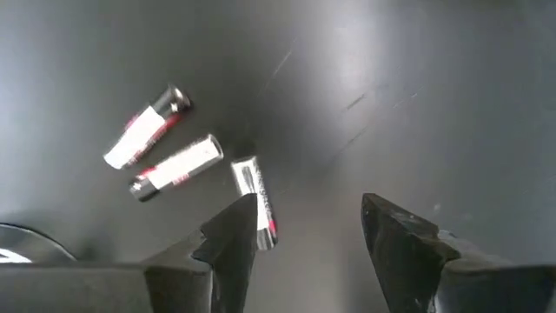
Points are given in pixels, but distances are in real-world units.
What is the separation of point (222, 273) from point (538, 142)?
0.193 m

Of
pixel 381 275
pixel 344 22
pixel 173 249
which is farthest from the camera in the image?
pixel 344 22

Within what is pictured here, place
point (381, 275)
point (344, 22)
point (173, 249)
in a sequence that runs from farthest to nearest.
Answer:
point (344, 22), point (381, 275), point (173, 249)

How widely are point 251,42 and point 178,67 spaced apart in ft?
0.142

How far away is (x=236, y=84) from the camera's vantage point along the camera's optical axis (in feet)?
0.517

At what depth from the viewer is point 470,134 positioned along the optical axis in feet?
0.527

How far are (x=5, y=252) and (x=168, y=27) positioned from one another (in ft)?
0.569

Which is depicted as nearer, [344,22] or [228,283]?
[228,283]

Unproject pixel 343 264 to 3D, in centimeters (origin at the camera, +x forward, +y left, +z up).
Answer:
(17.5, -3.9, -6.7)

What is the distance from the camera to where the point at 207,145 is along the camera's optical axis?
155 millimetres

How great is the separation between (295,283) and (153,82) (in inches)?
5.87

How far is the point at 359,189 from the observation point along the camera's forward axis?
16.6 cm

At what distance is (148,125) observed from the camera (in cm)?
15.5

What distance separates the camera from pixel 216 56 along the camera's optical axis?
0.155 meters

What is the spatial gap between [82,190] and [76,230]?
2.7cm

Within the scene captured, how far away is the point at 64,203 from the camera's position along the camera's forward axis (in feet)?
0.571

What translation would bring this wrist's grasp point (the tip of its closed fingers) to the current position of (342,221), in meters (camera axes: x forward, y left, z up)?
(0.060, -0.026, -0.020)

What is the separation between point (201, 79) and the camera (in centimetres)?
15.7

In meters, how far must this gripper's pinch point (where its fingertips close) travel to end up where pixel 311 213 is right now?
0.062

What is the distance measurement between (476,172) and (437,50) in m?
0.074

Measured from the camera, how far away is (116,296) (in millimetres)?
34

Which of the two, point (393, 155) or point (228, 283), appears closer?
point (228, 283)

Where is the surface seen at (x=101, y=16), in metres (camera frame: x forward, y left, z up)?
(0.153, 0.100, 0.078)

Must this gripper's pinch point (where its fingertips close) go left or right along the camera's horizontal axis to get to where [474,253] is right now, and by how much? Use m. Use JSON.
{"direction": "right", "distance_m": 0.032}

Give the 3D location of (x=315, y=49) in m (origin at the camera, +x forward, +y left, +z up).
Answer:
(0.154, -0.019, 0.060)

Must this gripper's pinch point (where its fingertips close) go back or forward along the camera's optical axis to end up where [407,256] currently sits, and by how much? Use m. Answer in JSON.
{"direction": "back", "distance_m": 0.038}
